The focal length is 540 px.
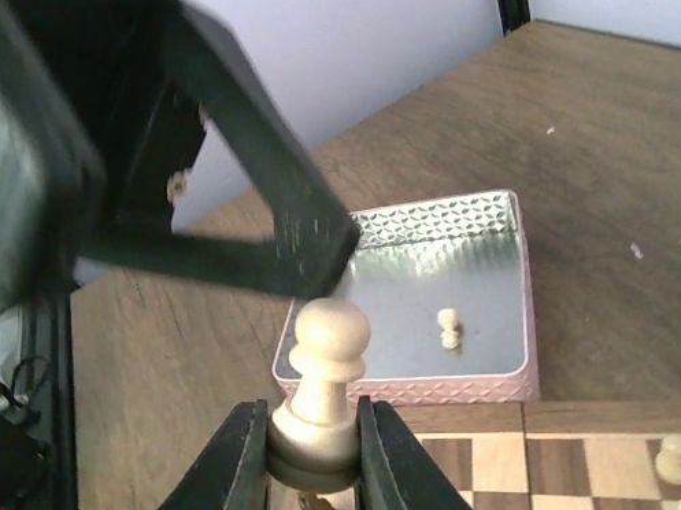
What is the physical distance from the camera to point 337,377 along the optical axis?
0.077 meters

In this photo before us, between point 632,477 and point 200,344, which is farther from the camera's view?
point 200,344

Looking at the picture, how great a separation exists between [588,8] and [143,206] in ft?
2.377

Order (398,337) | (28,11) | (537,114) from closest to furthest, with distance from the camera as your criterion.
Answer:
(28,11), (398,337), (537,114)

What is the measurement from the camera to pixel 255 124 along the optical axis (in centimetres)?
9.6

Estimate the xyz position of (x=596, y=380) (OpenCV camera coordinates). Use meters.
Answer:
(0.161, 0.079, 0.349)

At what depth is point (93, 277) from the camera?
0.699 metres

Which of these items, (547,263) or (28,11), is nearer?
(28,11)

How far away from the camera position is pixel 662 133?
0.489 m

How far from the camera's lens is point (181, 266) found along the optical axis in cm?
10.5

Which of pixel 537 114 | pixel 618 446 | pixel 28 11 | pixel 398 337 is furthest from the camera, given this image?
pixel 537 114

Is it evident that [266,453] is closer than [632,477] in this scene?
Yes

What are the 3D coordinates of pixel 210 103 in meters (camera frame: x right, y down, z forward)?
(-0.026, -0.030, 0.103)

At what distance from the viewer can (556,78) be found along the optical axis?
609 millimetres

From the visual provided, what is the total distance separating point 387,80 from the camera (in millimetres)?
761

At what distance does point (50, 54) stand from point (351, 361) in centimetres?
9.2

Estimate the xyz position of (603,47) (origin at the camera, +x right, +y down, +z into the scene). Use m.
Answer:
(0.301, -0.239, 0.624)

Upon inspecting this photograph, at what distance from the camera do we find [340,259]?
0.089 metres

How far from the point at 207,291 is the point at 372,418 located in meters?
0.489

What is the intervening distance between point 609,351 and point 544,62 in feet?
1.351

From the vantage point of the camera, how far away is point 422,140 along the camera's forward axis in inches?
24.11

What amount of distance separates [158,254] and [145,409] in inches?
15.85

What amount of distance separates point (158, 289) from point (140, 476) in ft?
0.726
